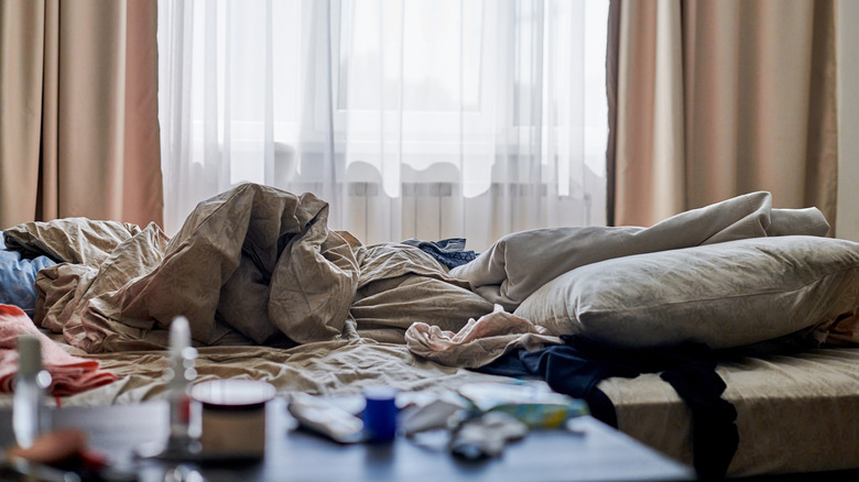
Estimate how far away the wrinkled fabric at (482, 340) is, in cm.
139.2
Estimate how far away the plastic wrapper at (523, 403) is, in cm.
84.6
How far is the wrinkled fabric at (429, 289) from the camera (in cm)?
165.4
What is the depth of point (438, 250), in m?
2.04
